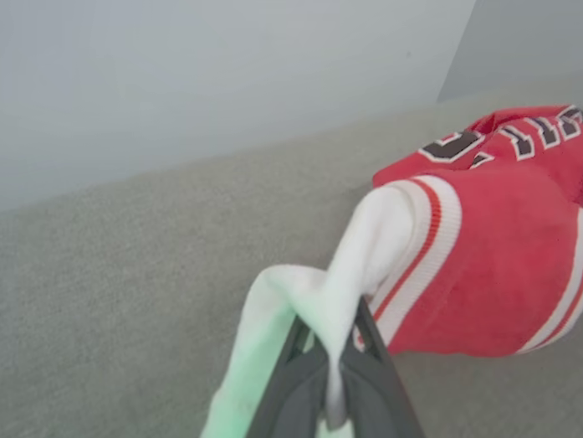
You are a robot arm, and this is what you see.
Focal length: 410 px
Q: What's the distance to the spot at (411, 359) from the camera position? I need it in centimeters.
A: Around 21.2cm.
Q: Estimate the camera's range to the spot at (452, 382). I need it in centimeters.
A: Around 20.4cm.
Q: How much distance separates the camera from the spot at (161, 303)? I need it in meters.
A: Around 0.236m.
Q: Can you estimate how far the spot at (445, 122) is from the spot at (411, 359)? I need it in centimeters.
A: Around 22.6cm.
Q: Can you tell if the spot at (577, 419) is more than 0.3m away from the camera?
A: No.
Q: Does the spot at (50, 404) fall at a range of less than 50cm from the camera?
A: Yes.
